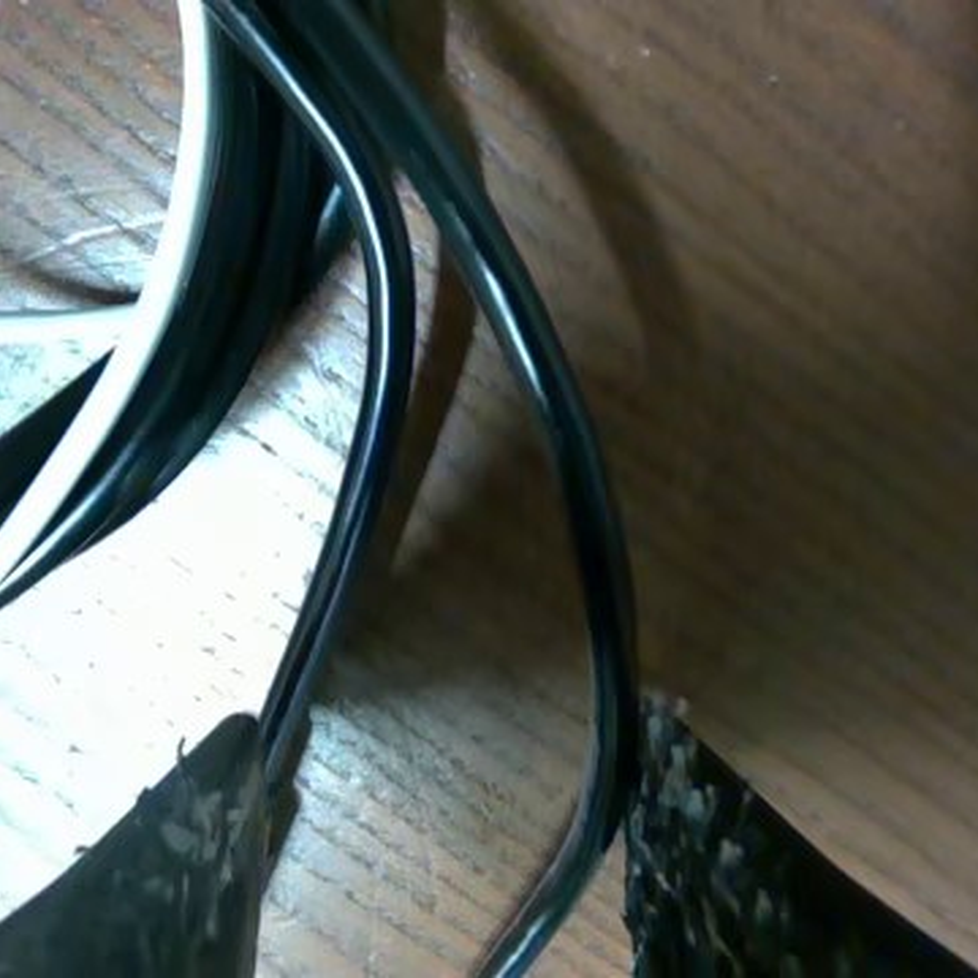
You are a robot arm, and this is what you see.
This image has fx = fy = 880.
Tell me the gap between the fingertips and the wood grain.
7.5 cm
